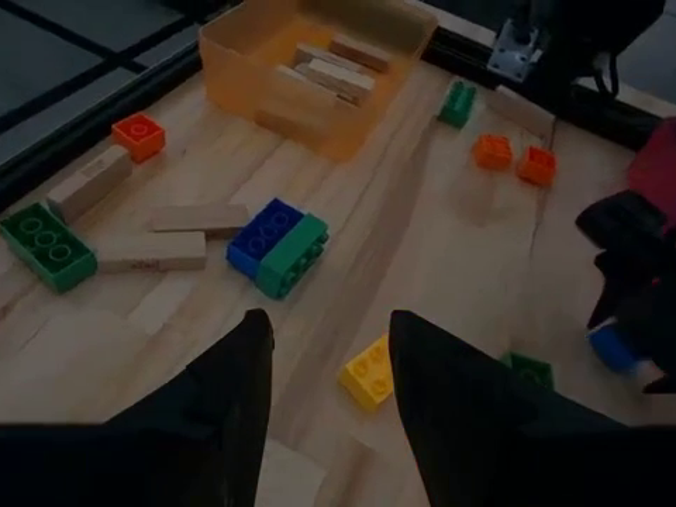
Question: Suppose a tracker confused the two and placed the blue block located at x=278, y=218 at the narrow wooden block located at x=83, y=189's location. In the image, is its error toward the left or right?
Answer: Left

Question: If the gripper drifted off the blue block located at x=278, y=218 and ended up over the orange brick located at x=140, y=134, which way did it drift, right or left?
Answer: Left

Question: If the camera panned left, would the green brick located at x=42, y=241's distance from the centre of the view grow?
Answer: No

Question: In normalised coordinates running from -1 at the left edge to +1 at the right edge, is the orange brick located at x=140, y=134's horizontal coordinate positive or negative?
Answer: Negative

